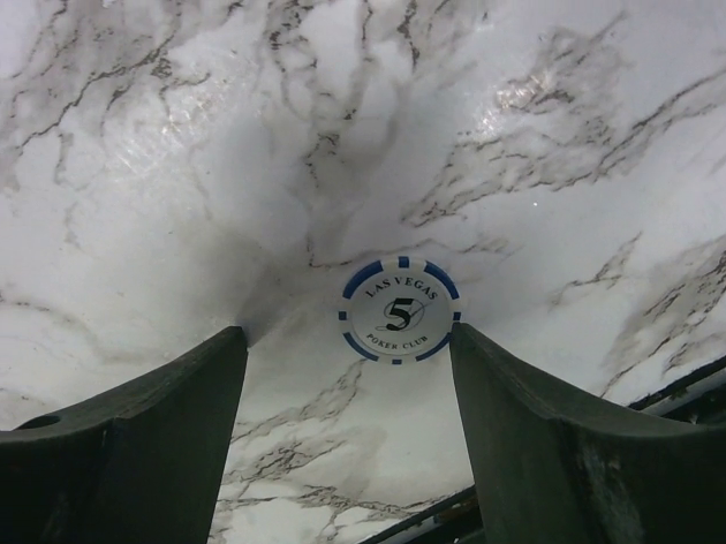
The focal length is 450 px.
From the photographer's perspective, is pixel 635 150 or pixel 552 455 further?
pixel 635 150

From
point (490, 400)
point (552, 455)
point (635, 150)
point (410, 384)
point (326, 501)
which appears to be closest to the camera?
point (552, 455)

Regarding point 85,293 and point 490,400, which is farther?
point 85,293

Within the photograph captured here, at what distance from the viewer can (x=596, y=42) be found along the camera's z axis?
0.380ft

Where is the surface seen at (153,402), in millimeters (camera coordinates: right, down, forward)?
(-40, 25, 86)

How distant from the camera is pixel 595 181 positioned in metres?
0.132

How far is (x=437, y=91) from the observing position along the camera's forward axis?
0.395ft

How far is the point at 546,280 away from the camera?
14.6 centimetres

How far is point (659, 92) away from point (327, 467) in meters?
0.171

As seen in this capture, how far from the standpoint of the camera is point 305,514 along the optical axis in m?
0.195

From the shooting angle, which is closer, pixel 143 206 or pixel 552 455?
pixel 552 455

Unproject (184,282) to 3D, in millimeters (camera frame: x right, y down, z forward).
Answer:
(-56, 4, 144)

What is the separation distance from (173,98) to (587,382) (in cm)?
16.6

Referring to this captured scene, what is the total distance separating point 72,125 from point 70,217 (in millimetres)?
27

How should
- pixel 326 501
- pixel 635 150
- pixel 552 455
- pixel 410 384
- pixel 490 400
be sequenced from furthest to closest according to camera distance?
pixel 326 501 → pixel 410 384 → pixel 635 150 → pixel 490 400 → pixel 552 455

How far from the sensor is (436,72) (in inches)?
4.65

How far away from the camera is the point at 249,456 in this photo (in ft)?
0.585

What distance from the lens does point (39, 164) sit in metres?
0.126

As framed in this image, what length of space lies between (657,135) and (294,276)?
0.114 m

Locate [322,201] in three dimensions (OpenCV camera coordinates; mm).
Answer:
(-12, -21, 133)

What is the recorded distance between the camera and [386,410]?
16.9 centimetres

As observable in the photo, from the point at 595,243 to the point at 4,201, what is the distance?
17.8cm

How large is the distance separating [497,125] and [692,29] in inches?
2.09
